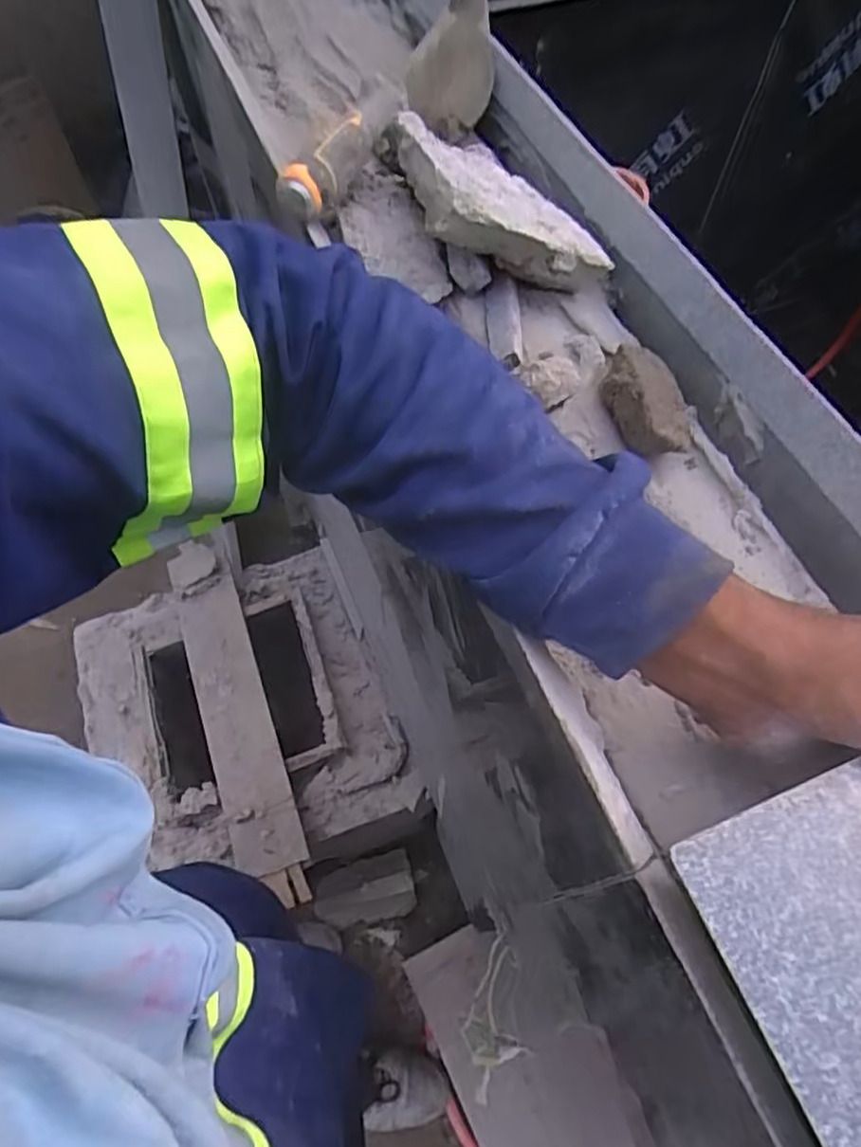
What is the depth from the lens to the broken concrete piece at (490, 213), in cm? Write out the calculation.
Edges: (397, 161), (613, 264)
Real span across the view ≈ 15.5 cm
Span in the image = √((613 − 397)² + (264 − 161)²) = 239 px
Focal length ≈ 670 px
Depth = focal length × real span / span in the image = 670 × 15.5 / 239 = 43.5 cm
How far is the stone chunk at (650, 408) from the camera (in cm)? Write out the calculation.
Edges: (623, 344), (676, 452)
Real span across the view ≈ 6.7 cm
Span in the image = √((676 − 623)² + (452 − 344)²) = 120 px
Depth = focal length × real span / span in the image = 670 × 6.7 / 120 = 37.4 cm
